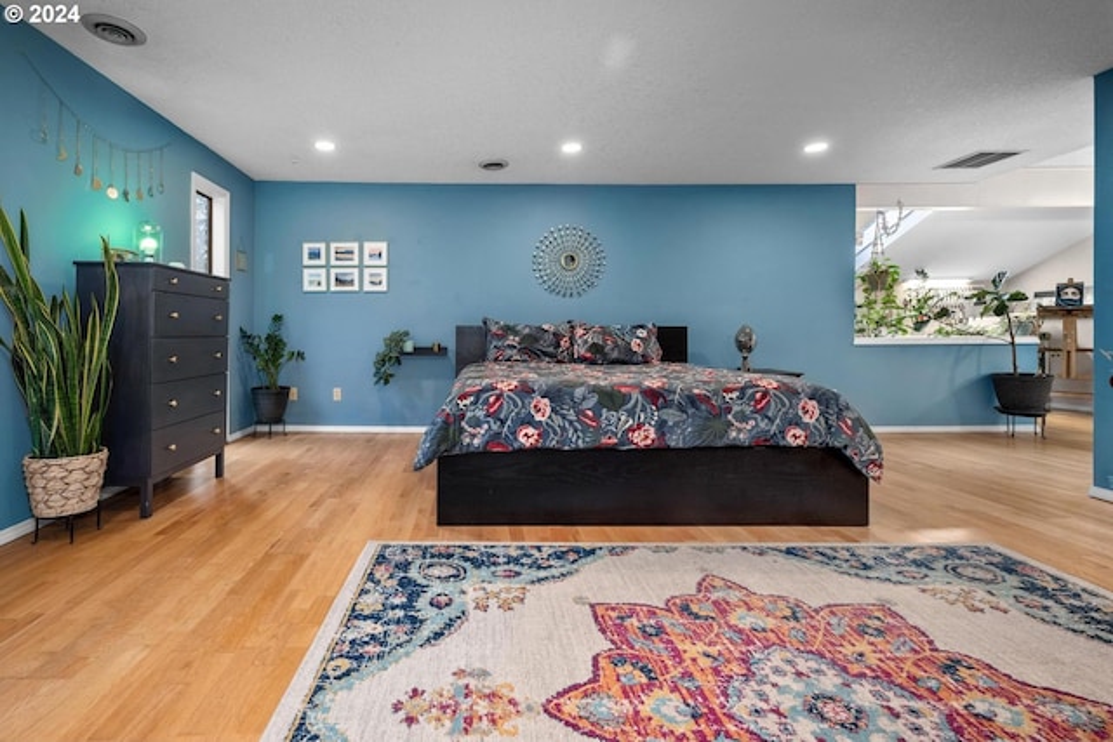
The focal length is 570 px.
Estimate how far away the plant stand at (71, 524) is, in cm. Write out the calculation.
Opposite edges: (32, 536), (102, 517)
Physical size ≈ 30.6 cm
Apparent size = √((102 - 32)² + (536 - 517)²) = 73 px
Depth = focal length × physical size / apparent size = 570 × 30.6 / 73 = 238.9 cm
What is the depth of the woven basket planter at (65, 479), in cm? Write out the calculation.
Opposite edges: (22, 468), (106, 468)
Physical size ≈ 34.7 cm
Apparent size = 106 - 22 = 84 px
Depth = focal length × physical size / apparent size = 570 × 34.7 / 84 = 235.5 cm
